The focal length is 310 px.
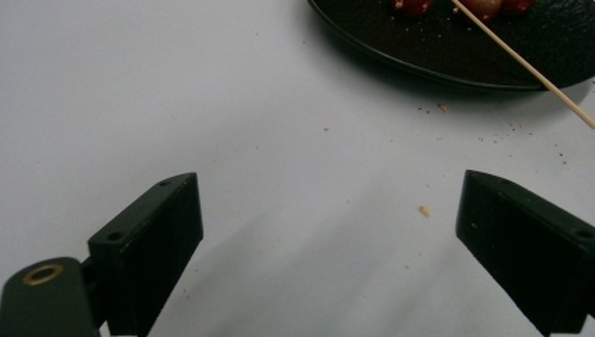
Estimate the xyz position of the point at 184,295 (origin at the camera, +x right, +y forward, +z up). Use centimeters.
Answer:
(-4.1, 11.0, -4.6)

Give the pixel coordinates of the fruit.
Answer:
[483,4]

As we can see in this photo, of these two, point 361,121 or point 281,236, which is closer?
point 281,236

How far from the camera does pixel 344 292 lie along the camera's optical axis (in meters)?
0.114

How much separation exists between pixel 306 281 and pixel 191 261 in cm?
4.5

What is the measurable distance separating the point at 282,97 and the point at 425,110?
81 mm

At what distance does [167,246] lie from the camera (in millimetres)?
74

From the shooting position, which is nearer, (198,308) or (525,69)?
(198,308)

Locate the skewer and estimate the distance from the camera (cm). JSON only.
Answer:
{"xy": [526, 66], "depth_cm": 16.7}

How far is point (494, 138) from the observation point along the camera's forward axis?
0.537 feet

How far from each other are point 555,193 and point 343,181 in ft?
0.339

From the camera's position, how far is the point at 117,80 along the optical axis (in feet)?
0.561

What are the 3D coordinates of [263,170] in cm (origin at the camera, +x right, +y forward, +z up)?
(-1.6, 14.3, -0.1)

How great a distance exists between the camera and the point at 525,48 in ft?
0.641

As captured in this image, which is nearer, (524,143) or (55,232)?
(55,232)

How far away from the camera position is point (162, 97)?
0.165 meters

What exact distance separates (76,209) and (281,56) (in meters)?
0.137

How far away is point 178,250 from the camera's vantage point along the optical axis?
0.079 metres

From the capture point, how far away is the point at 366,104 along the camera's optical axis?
17.2 cm
